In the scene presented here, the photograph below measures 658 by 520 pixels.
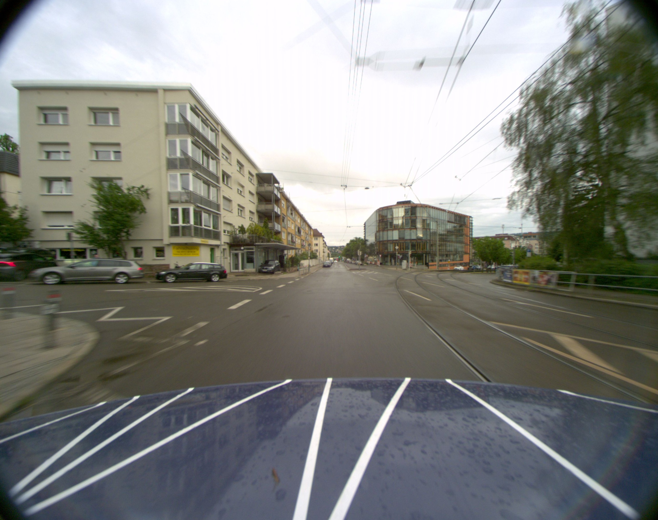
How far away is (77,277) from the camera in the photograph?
40.9 feet

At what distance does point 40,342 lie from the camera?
470cm

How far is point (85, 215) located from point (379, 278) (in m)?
24.2

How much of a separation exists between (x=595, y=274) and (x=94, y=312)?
18874 mm

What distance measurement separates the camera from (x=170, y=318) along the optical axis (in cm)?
671

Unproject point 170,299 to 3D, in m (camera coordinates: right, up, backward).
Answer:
(-6.61, -1.53, -9.57)

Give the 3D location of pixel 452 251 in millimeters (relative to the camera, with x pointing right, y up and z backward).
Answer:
(39780, 3534, -74999)

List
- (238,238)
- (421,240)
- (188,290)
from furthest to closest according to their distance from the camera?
1. (421,240)
2. (238,238)
3. (188,290)

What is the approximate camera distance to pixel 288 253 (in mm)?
44551

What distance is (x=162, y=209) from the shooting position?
18794 millimetres

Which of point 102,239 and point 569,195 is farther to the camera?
point 102,239

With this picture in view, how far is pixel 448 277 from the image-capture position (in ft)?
67.0

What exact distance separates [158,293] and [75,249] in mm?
15291

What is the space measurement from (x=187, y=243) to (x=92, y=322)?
45.8ft

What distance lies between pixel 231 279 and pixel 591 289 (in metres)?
23.3

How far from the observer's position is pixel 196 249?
20321mm

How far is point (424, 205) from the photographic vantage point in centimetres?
6396

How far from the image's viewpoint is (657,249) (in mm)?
21022

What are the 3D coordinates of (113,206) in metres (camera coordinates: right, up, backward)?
(-15.17, 3.89, -16.13)

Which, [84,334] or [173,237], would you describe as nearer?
[84,334]

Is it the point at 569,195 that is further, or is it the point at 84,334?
the point at 569,195

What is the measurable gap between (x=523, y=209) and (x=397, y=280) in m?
10.4

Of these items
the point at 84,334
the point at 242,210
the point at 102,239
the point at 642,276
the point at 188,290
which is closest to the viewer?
the point at 84,334
